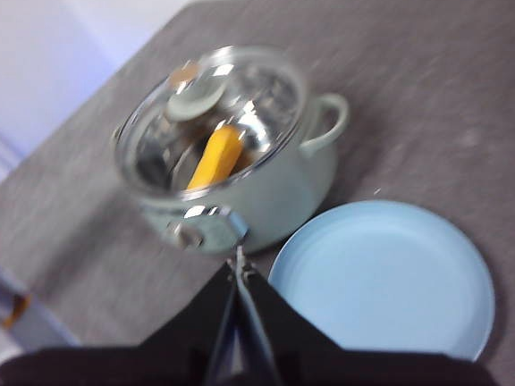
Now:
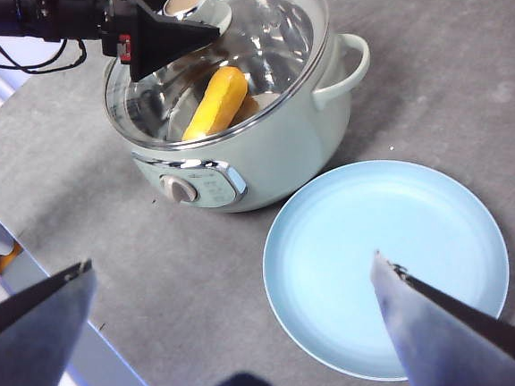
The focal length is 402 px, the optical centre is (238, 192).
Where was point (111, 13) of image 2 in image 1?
moved
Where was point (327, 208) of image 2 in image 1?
[323, 248]
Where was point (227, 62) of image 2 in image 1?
[224, 123]
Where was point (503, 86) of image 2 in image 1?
[471, 131]
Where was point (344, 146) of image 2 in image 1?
[334, 191]
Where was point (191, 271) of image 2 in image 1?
hidden
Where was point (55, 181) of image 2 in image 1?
[64, 239]
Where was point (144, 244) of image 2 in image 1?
[151, 293]
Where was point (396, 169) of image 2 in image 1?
[382, 208]
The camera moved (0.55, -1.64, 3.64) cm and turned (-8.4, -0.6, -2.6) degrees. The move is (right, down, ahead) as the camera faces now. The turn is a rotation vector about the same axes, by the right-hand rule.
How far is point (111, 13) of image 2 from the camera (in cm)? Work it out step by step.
Match in image 1: it moved, so can't triangulate
Depth: about 32.9 cm
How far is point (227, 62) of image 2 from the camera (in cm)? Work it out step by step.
Match in image 1: (224, 123)
Lens distortion: small
Without the rotation = (224, 123) rotated by (8.4, 0.6, 2.6) degrees = (232, 60)
Disparity in x = 232 - 227 = 5 px, too small to triangulate
Depth: about 48.6 cm
